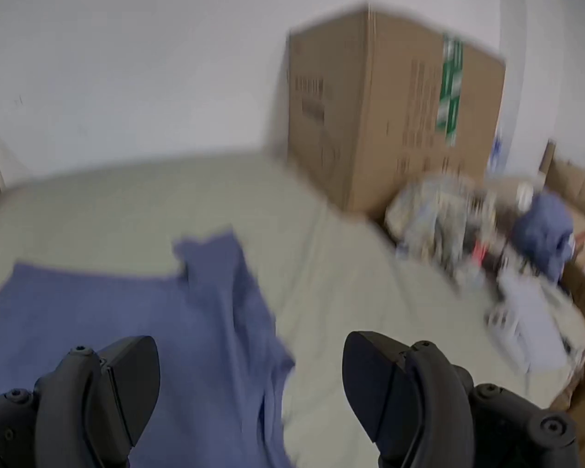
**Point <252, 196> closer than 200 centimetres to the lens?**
yes

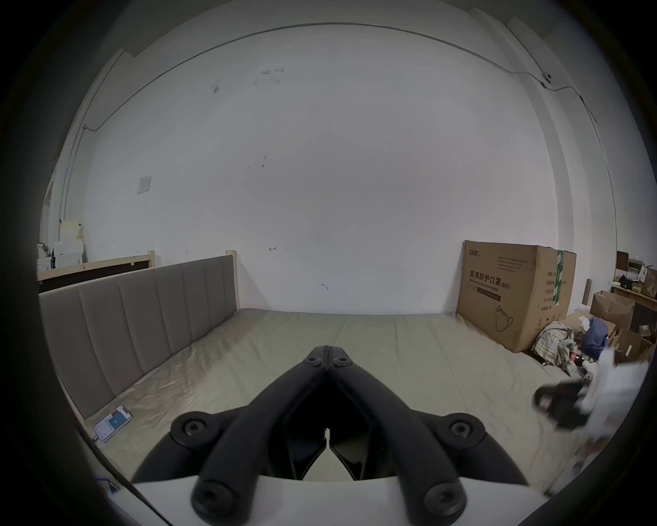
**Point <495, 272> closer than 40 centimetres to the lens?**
no

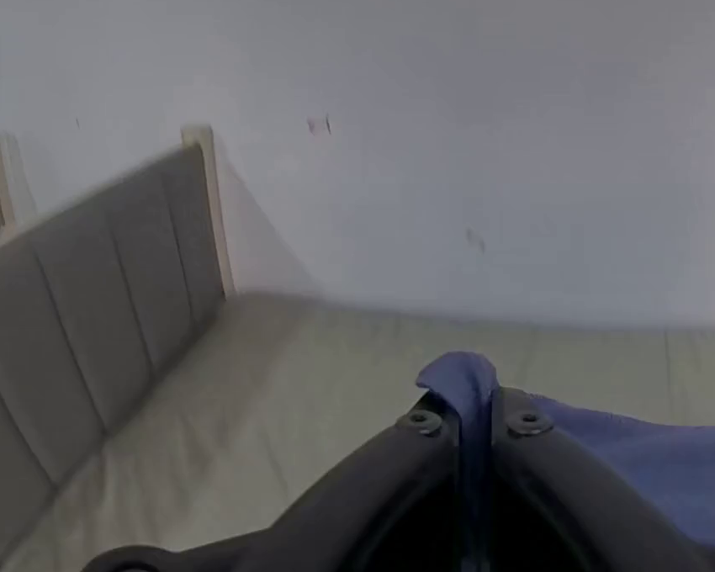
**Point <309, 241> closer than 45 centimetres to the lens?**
no

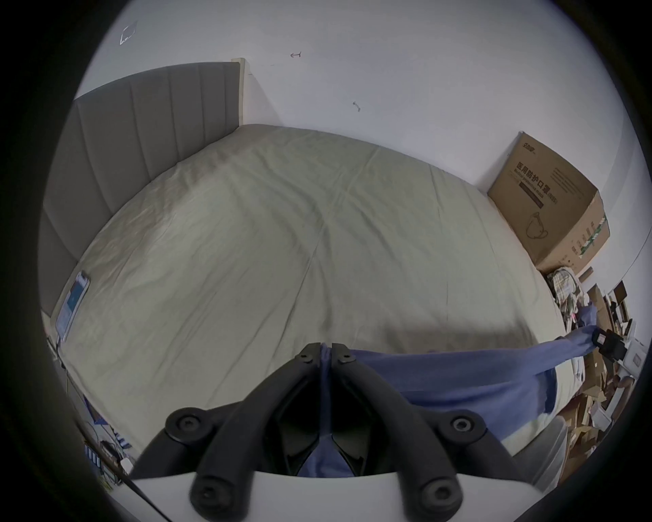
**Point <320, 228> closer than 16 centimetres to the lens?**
no

